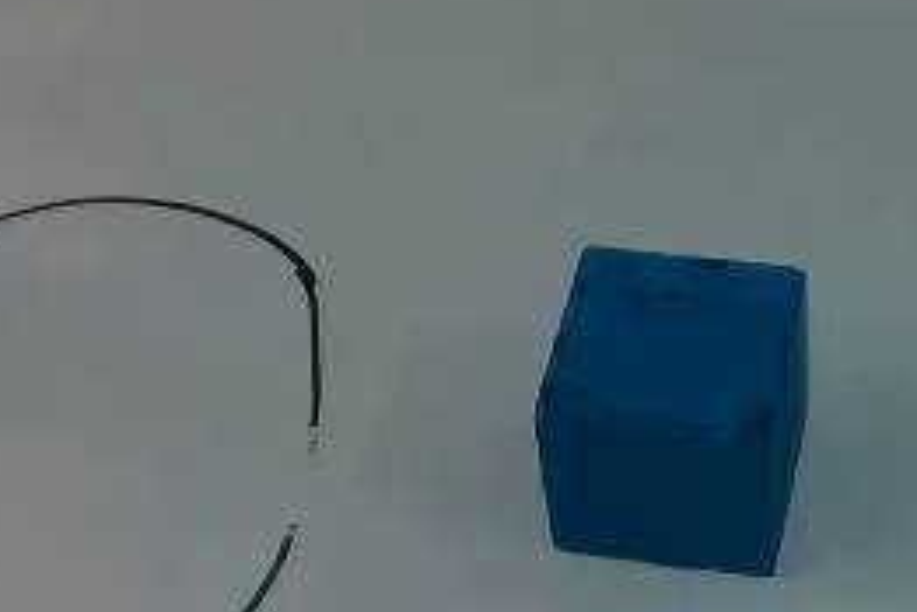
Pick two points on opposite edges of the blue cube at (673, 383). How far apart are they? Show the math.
Actual size ≈ 6.8 cm
Edge pixels: (654, 566), (688, 256)
Size in the image = sqrt((688 - 654)^2 + (566 - 256)^2) = 312 px
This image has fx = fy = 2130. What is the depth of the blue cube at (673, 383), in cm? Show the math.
Distance = focal length * actual size / size in the image = 2130 * 6.8 / 312 = 46.4 cm
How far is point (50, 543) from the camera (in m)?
0.48
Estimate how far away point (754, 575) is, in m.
0.46
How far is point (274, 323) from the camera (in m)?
0.52
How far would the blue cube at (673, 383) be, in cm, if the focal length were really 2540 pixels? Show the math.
Distance = focal length * actual size / size in the image = 2540 * 6.8 / 312 = 55.4 cm
